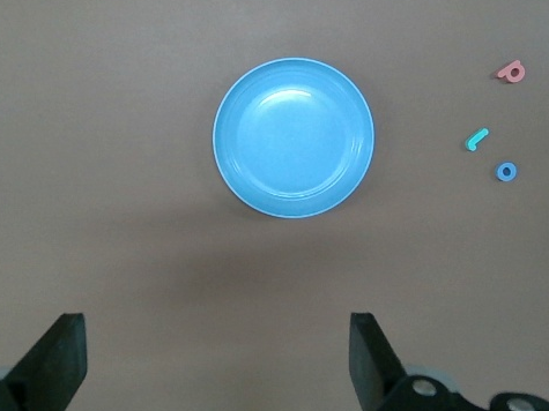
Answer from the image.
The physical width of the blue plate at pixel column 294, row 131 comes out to twenty centimetres.
